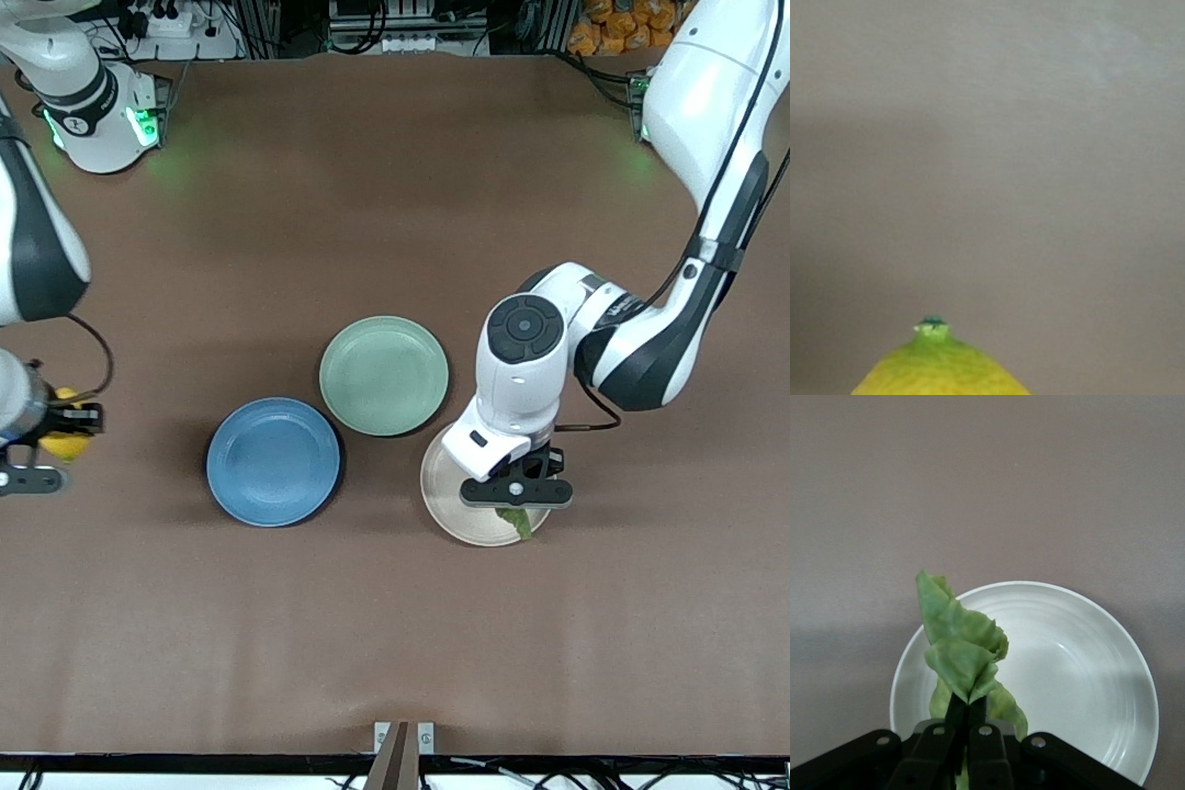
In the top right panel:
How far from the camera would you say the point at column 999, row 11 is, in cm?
Approximately 32.8 cm.
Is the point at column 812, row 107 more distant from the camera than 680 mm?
Nope
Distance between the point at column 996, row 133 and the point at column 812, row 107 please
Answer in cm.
The distance is about 9.9 cm.
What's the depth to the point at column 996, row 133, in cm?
About 33.7 cm.
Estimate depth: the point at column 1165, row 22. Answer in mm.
Depth: 339 mm.
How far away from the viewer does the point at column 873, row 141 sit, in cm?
It's about 32.9 cm away.
